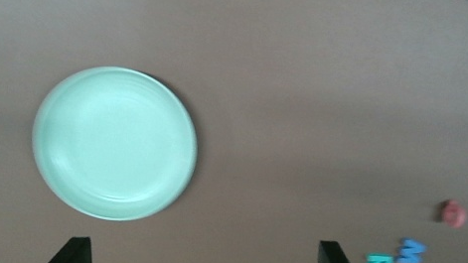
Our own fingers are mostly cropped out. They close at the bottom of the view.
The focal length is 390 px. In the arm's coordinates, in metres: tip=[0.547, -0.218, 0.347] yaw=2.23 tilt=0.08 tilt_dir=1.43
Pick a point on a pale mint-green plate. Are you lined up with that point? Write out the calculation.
Pale mint-green plate: at (114, 134)
Spot straight below the gripper: (206, 121)
Offset right in the picture ≈ -0.122 m
Offset up in the picture ≈ -0.013 m
Picture right, in the arm's axes = (cos(yaw), sin(yaw)) = (cos(2.23), sin(2.23)) = (-0.612, 0.790)
Picture up, in the arm's axes = (-sin(yaw), cos(yaw)) = (-0.790, -0.612)
Move = offset right × picture right + offset up × picture up = -0.122 × (-0.612, 0.790) + (-0.013) × (-0.790, -0.612) = (0.085, -0.088) m
Goal = tip + move = (0.547, -0.218) + (0.085, -0.088) = (0.632, -0.306) m
Length of the move = √(0.085² + (-0.088)²) = 0.122 m
Lined up (within 0.02 m)? 0.122 ≥ 0.02, so no
